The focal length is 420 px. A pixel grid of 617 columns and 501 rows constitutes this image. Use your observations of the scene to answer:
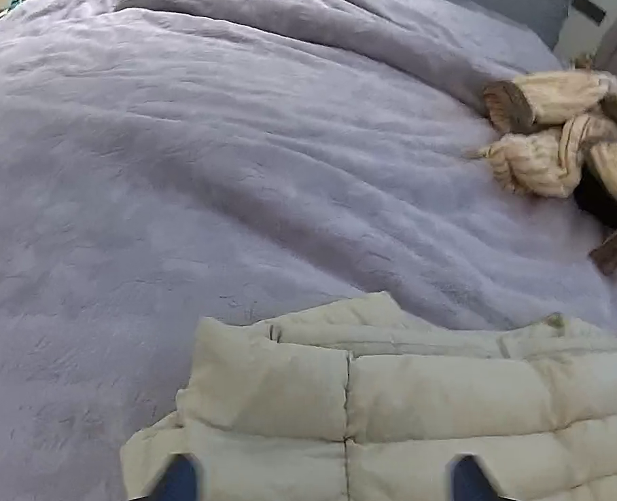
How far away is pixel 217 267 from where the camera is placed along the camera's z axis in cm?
35.6

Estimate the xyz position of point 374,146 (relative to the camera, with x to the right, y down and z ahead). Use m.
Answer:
(0.086, -0.142, 0.549)

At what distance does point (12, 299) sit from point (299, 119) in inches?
16.16

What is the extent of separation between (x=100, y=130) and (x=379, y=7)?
810 mm

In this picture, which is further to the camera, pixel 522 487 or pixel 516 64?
pixel 516 64

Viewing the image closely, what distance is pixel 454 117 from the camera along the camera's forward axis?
0.698 metres

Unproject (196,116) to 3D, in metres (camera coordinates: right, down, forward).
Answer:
(-0.141, -0.177, 0.512)

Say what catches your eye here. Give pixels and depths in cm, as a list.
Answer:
- lavender bed (81, 189): 39.2 cm
- cream quilted jacket (422, 429): 23.0 cm

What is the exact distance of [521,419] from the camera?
24.5 centimetres

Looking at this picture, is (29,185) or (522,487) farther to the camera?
(29,185)

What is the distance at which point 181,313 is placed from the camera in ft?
1.044

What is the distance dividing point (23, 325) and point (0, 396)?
6.3 cm

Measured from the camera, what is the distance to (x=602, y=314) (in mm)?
433

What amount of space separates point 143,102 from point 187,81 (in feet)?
0.311

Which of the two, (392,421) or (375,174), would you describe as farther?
(375,174)

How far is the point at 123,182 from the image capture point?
40.7 centimetres

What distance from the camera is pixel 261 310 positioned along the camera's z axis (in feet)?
1.099

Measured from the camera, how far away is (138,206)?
1.275 feet
